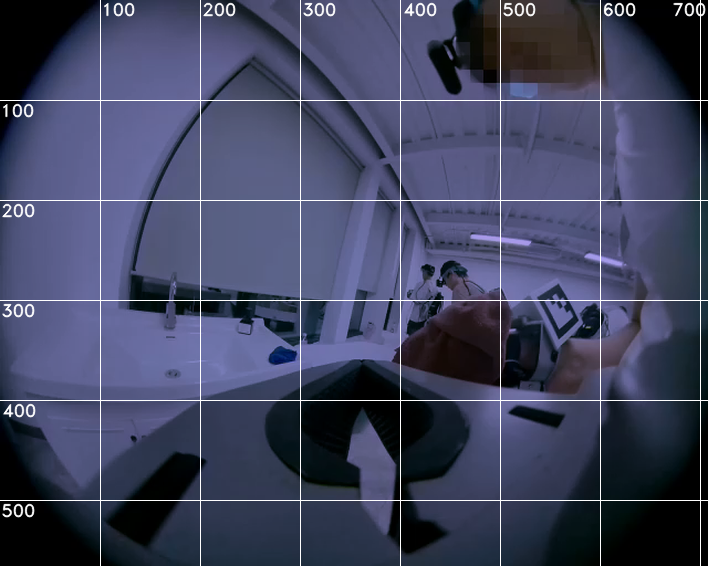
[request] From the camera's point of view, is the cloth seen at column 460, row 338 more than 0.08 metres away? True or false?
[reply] true
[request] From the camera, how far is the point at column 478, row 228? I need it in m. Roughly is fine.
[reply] 2.2
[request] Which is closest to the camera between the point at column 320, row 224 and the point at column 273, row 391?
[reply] point at column 273, row 391
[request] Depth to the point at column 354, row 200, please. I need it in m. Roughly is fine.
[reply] 1.5
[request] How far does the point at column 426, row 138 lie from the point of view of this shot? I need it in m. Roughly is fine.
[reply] 1.2
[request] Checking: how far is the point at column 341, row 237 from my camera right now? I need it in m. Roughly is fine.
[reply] 1.5
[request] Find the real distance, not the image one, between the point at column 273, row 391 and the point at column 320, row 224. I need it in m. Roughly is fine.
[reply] 1.4
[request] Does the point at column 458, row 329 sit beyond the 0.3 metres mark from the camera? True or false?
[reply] false
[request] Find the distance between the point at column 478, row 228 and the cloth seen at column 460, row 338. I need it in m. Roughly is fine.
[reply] 2.9
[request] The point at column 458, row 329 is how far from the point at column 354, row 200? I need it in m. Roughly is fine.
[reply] 1.6
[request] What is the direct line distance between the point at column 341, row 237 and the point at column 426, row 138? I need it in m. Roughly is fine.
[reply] 1.3
